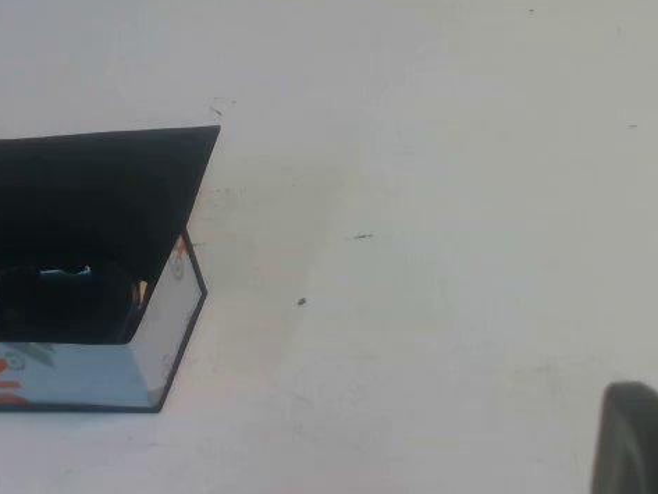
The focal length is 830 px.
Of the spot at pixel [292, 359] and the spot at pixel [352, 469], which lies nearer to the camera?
spot at pixel [352, 469]
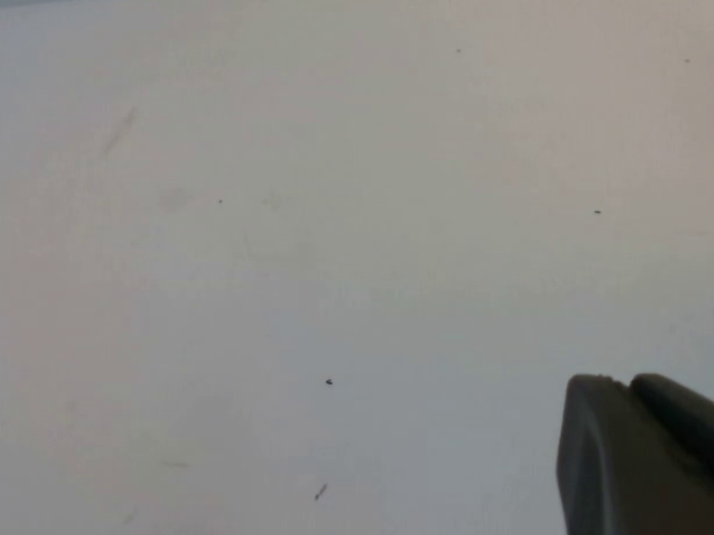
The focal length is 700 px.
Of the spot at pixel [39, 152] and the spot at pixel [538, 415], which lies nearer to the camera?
spot at pixel [538, 415]
